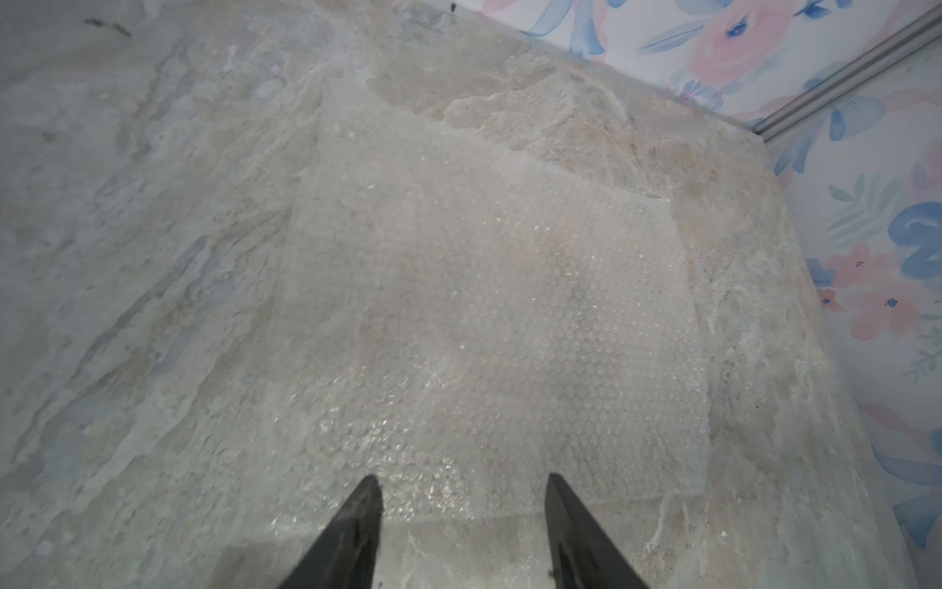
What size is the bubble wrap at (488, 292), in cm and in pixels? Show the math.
Physical size ~ 30.2 cm
Endpoints: (484, 516), (492, 144)
Size in pixels = sqrt((492 - 484)**2 + (516 - 144)**2) = 372 px
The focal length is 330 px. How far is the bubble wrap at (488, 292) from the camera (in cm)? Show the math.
Distance from the camera = focal length * physical size / size in pixels = 330 * 30.2 / 372 = 26.8 cm
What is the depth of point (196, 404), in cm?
18.8
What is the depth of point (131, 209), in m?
0.199
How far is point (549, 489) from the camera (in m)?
0.101
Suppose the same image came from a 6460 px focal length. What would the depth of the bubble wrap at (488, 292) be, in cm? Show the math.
Distance from the camera = focal length * physical size / size in pixels = 6460 * 30.2 / 372 = 524.4 cm
